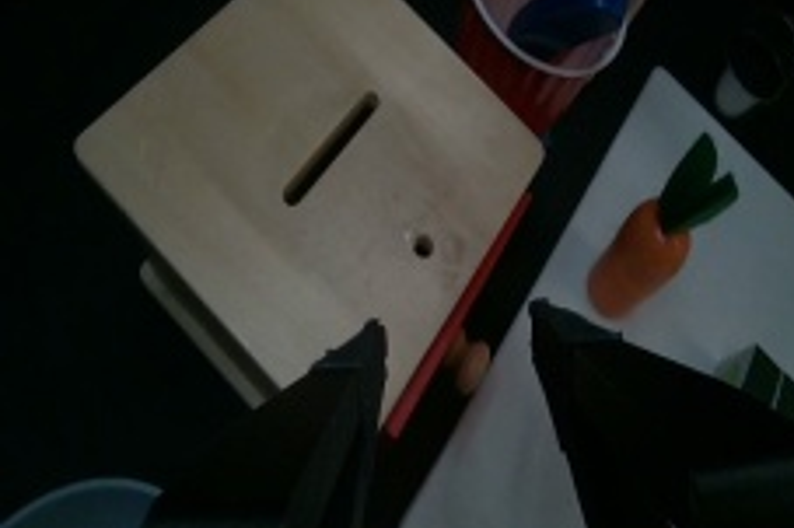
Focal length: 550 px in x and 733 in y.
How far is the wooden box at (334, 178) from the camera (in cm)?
22.8
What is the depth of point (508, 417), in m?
0.336
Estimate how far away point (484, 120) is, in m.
0.267
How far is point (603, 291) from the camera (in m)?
0.362
